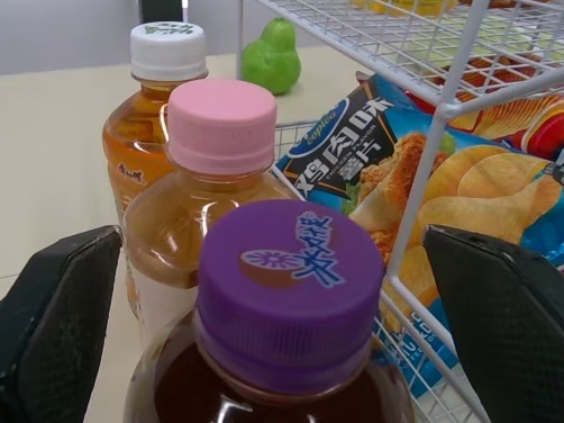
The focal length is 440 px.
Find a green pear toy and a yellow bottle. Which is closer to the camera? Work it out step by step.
Green pear toy: pixel (271, 61), depth ≈ 50.2 cm
Yellow bottle: pixel (165, 50), depth ≈ 16.4 cm
Compare the depths: 16.4 < 50.2
Closer: yellow bottle
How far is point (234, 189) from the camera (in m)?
0.12
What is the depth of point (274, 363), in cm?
6.1
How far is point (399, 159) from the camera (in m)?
0.22
